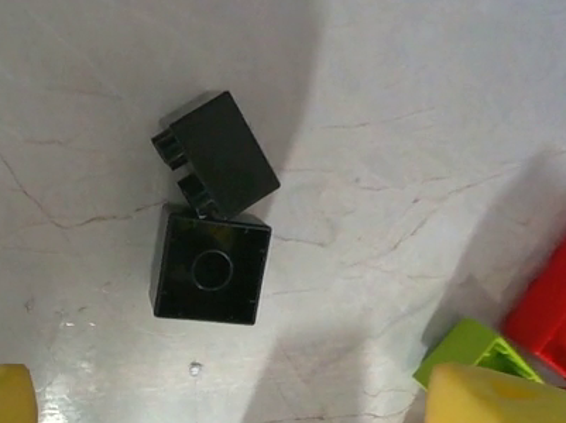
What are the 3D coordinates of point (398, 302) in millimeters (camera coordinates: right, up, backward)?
(43, -34, -216)

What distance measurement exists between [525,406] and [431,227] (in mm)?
140

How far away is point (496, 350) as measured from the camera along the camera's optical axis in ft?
0.695

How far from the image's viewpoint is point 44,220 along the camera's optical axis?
169mm

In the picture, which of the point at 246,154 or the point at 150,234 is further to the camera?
the point at 150,234

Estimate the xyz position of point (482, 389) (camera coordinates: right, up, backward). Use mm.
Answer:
(28, -25, -82)

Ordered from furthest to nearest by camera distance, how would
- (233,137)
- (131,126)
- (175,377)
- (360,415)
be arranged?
(360,415)
(175,377)
(131,126)
(233,137)

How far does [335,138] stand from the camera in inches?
7.68

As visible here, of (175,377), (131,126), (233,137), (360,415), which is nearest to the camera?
(233,137)

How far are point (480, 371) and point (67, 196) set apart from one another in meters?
0.131

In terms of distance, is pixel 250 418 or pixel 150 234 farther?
pixel 250 418

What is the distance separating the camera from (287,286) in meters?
0.200

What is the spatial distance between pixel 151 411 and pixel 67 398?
2.9 centimetres

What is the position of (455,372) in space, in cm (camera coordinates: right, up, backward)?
(2.6, -2.4, -8.8)

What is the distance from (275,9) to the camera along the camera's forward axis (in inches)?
7.06

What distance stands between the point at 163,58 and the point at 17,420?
0.119 m

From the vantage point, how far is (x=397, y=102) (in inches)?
7.86

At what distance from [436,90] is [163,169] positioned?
102 mm

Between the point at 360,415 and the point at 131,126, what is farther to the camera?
the point at 360,415

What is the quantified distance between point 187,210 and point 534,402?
0.112 meters

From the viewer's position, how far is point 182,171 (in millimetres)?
178

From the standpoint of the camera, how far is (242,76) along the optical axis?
0.180 metres

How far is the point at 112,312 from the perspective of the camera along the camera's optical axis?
18.2cm
